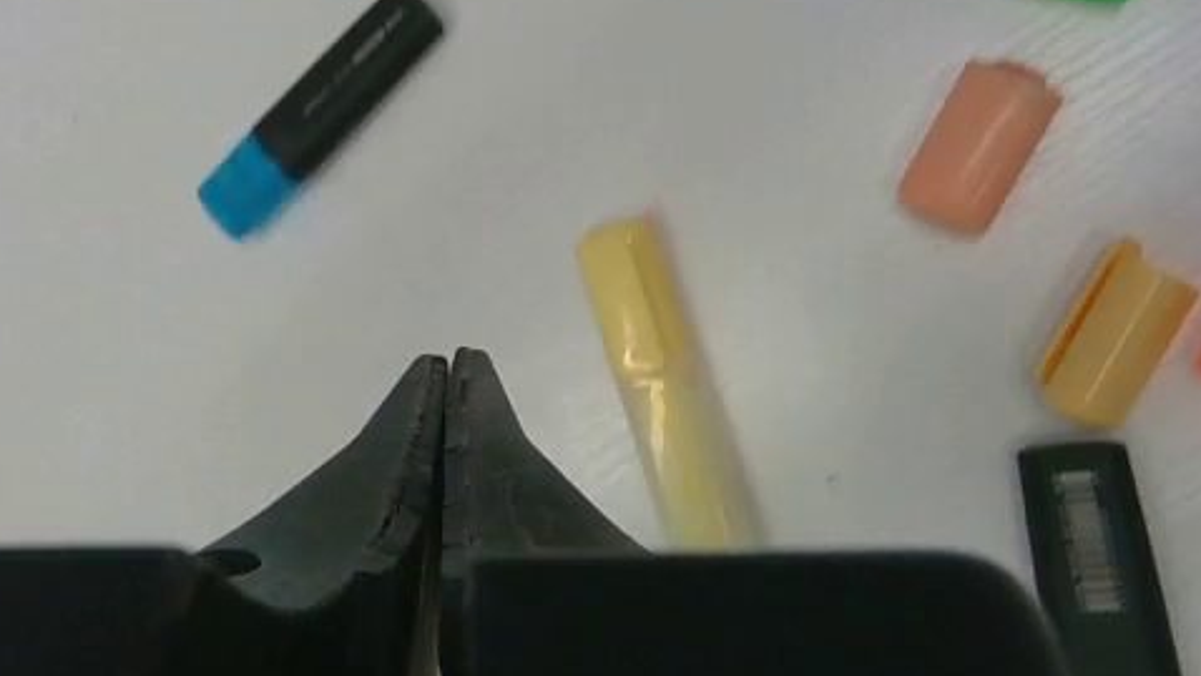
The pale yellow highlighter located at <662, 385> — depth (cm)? 27.5 cm.
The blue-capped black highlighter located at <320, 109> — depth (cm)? 32.6 cm.
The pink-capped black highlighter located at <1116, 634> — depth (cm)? 22.7 cm.
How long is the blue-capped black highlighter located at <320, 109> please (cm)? 10.5 cm.
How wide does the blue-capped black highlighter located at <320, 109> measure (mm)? 25 mm.
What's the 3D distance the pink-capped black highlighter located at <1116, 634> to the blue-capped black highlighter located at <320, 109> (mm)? 261 mm.
